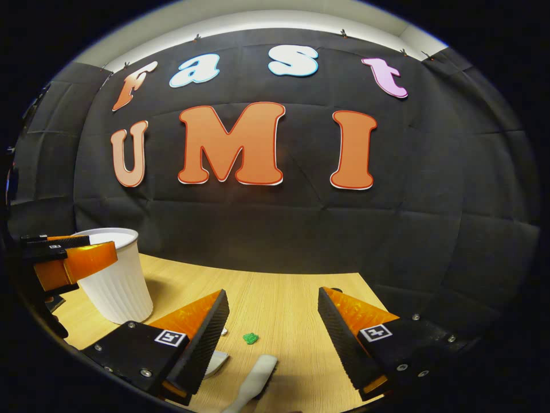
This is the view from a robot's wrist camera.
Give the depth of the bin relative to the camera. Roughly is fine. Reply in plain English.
233 millimeters, roughly.
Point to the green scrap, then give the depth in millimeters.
(250, 338), 282 millimeters
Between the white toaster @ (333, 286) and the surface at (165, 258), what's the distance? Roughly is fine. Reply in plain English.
I don't see the white toaster anywhere in the frame.
